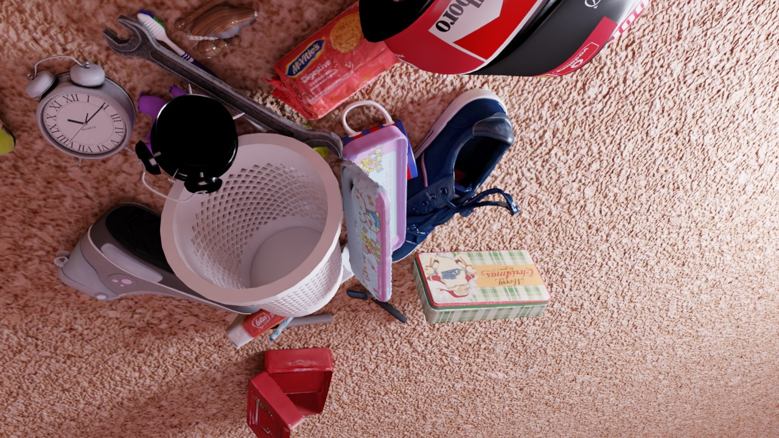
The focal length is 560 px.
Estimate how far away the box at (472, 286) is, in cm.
89.0
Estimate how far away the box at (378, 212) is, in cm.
65.2
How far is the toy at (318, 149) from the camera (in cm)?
69.4
